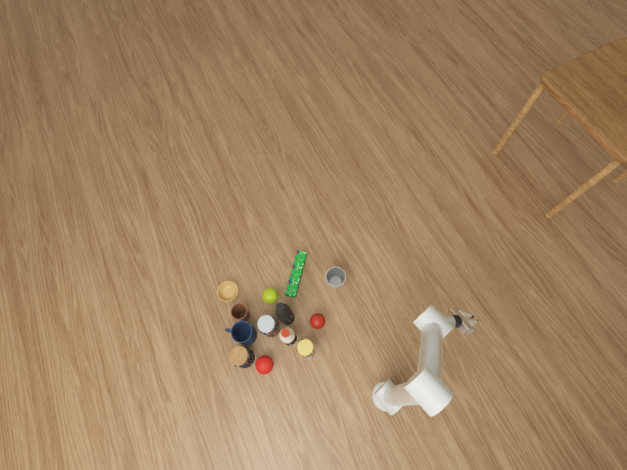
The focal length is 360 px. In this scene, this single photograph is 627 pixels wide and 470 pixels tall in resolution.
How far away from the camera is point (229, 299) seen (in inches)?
60.25

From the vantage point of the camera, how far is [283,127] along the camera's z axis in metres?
1.867

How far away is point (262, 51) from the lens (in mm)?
2078

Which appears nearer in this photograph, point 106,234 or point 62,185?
point 106,234

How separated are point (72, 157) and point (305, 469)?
1.808 metres

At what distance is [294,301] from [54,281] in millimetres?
1067

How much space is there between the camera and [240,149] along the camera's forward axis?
6.000ft

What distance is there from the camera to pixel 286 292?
149.9 centimetres

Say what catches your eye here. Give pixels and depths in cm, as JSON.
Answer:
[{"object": "cup", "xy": [335, 277], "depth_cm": 155.1}, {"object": "bottle", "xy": [284, 313], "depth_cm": 133.4}, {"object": "box", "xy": [296, 274], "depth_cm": 152.6}, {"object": "jar", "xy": [268, 326], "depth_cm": 135.6}]

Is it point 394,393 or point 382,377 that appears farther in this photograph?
point 382,377

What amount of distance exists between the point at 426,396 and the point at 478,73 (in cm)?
176.0

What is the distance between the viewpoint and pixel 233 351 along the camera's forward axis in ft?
4.402

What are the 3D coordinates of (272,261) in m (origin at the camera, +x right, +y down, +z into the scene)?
(-0.178, 0.118, 1.595)

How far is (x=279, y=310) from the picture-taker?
128.1 cm

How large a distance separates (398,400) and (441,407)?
0.254 metres

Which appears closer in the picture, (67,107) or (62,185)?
(62,185)

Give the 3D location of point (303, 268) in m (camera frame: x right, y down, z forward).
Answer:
(-0.044, 0.145, 1.560)

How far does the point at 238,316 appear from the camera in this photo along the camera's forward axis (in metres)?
1.490
